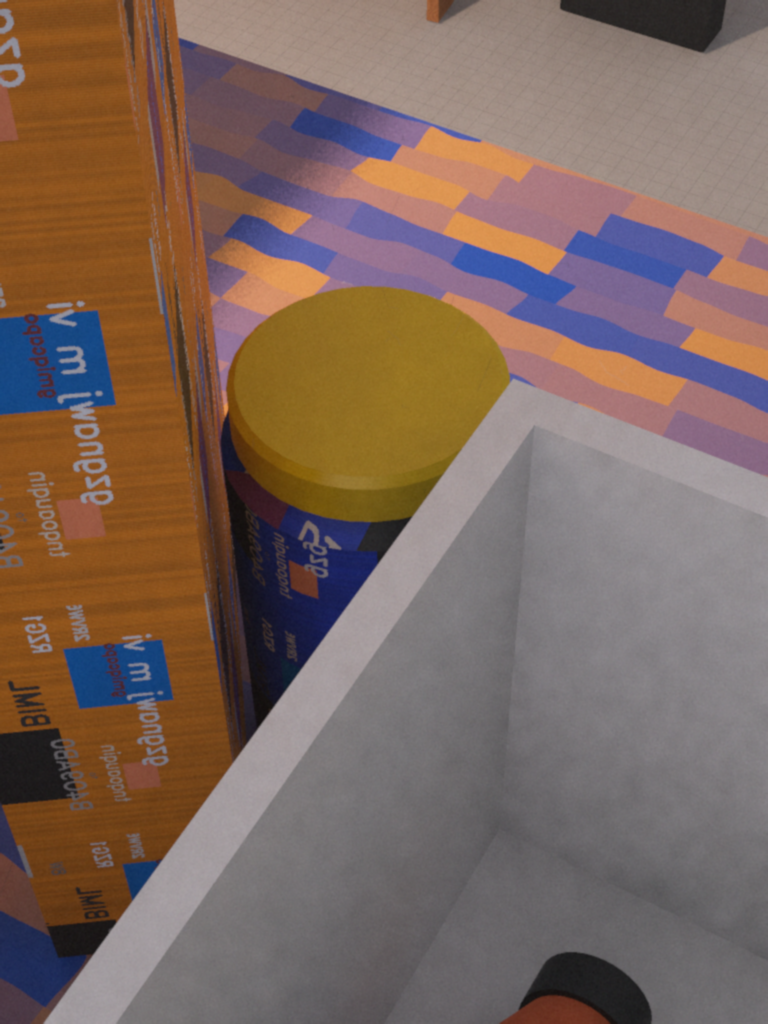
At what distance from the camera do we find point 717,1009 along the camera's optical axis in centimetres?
43.0

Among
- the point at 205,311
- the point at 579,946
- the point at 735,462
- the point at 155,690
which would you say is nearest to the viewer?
the point at 155,690

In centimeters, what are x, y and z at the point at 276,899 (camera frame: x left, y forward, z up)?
(2.0, 30.5, -7.2)

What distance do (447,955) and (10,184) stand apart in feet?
0.873

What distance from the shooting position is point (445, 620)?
334 mm

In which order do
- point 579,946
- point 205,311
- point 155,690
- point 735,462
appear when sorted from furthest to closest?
point 735,462, point 205,311, point 579,946, point 155,690

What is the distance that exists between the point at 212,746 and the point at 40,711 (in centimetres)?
4.1

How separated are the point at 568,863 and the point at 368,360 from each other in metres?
0.163

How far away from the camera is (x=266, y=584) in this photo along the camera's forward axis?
0.396 m

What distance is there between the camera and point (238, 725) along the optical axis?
0.436 metres

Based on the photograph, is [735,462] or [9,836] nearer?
[9,836]

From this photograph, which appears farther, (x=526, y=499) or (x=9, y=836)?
(x=9, y=836)

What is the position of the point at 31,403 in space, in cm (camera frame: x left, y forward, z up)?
(6.1, 28.3, 1.9)

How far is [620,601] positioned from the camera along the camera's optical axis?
1.191ft

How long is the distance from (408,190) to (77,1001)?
44.9cm

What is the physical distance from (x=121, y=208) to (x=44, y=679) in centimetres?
12.7

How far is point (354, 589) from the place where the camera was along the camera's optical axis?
0.381 metres

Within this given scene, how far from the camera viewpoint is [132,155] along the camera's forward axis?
0.246 metres

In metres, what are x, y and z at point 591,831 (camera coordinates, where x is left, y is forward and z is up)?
(-0.056, 0.439, -0.086)

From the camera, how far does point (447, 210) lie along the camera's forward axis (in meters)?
0.645

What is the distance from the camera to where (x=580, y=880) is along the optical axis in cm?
45.4

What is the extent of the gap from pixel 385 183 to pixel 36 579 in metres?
0.372

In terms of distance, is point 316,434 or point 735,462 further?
point 735,462
